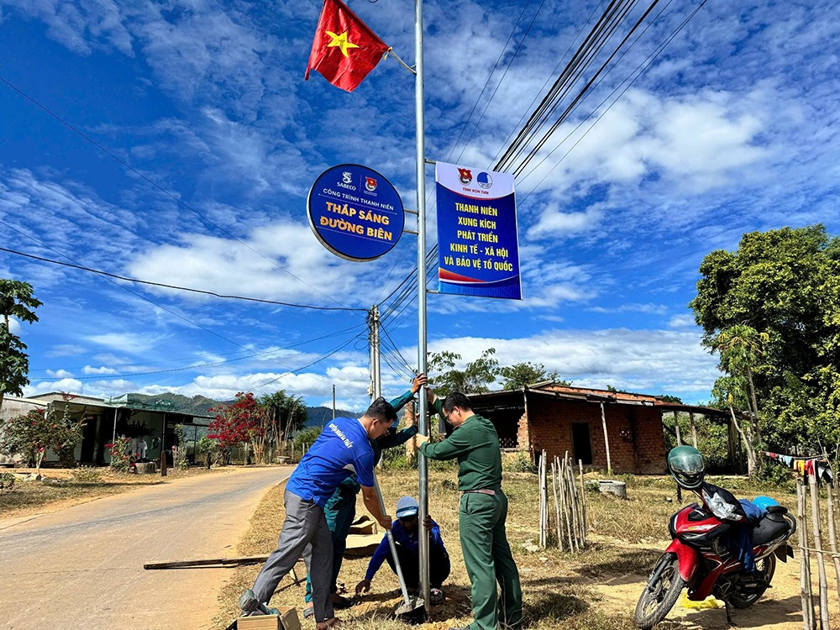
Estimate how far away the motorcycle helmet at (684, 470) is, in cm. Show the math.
Opposite edges: (687, 445), (687, 489)
Physical size ≈ 35.0 cm
Apparent size = 489 - 445 = 44 px
Focal length ≈ 530 px
Distance = focal length · physical size / apparent size = 530 · 35.0 / 44 = 421.6 cm
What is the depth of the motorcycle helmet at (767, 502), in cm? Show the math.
Opposite edges: (753, 498), (779, 505)
Physical size ≈ 23.9 cm
Apparent size = √((779 - 753)² + (505 - 498)²) = 27 px
Distance = focal length · physical size / apparent size = 530 · 23.9 / 27 = 469.1 cm
